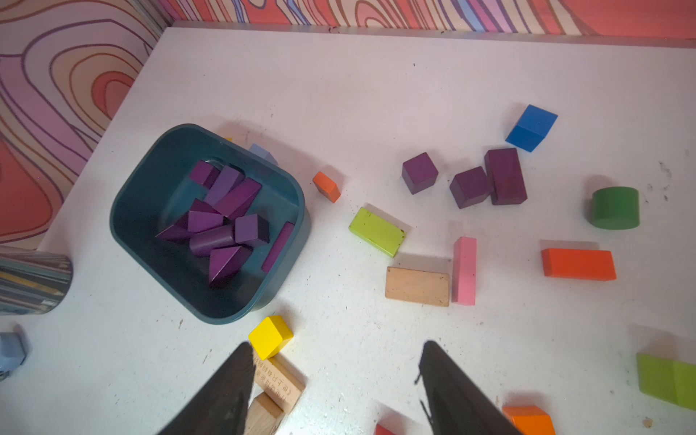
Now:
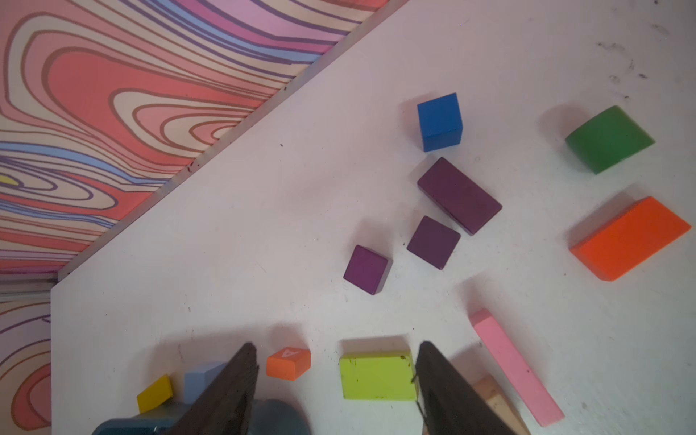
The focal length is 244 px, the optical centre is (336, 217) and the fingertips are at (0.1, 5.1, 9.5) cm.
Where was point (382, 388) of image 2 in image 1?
[377, 236]
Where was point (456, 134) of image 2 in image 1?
[535, 141]
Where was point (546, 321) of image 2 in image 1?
[497, 274]
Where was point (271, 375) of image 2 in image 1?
[314, 181]
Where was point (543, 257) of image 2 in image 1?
[524, 244]
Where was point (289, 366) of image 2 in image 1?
[330, 185]
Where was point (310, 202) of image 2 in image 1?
[405, 114]
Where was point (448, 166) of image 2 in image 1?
[515, 156]
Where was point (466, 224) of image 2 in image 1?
[497, 195]
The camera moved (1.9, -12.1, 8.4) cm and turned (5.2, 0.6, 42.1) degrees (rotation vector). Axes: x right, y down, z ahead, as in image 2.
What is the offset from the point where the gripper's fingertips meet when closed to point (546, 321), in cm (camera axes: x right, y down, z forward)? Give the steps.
In image 1: (497, 274)
Lens distortion: small
Corrected for the turn = (497, 274) rotated by (-5.2, -0.6, -42.1) degrees = (498, 173)
Shift in y = 173 − 321 = -148 px
Pixels from centre = 173 − 217 = -44 px
Depth = (focal length × move down − pixels from centre × move ahead) / shift = (244 × (-12.1) − (-44) × 8.4) / (-148) = (-2952.4 − (-369.6)) / (-148) = -2582.8 / (-148) = 17.5 cm
Right of the camera ≈ 15.2 cm
Down from the camera ≈ 7.0 cm
From the fingertips = (right, down, depth) − fingertips = (15.2, 7.0, 17.5) − (0.1, 5.1, 9.5) = (15.1, 1.9, 8.0) cm
Between the fingers? no
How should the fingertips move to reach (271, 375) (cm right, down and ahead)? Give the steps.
In image 1: (314, 181)
Lens distortion: small, but non-square pixels can throw off triangulation
Depth ≈ 22.1 cm
Right of the camera ≈ -5.8 cm
Down from the camera ≈ 13.4 cm
From the fingertips = (right, down, depth) − fingertips = (-5.8, 13.4, 22.1) − (0.1, 5.1, 9.5) = (-5.9, 8.3, 12.6) cm
Between the fingers? no
